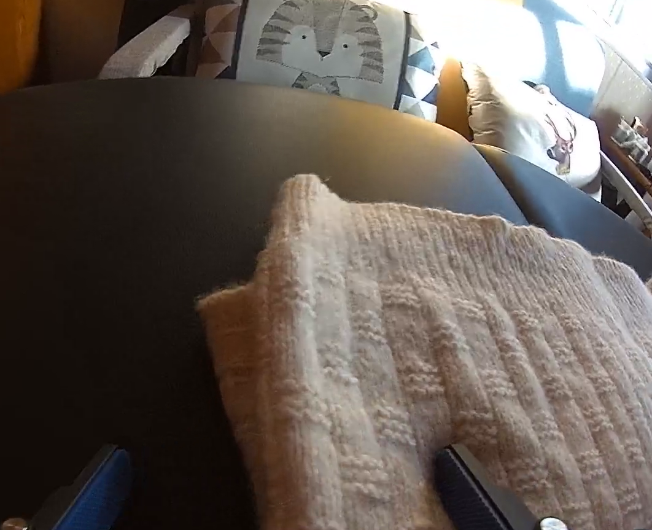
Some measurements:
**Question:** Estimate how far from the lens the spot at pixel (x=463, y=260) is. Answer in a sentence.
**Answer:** The estimated depth of the spot at pixel (x=463, y=260) from the camera is 0.177 meters.

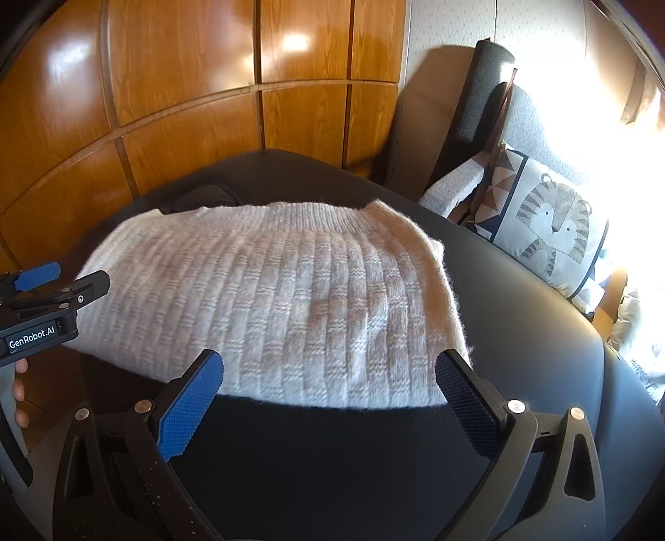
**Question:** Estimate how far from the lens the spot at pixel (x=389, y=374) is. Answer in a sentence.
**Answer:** The estimated depth of the spot at pixel (x=389, y=374) from the camera is 0.187 meters.

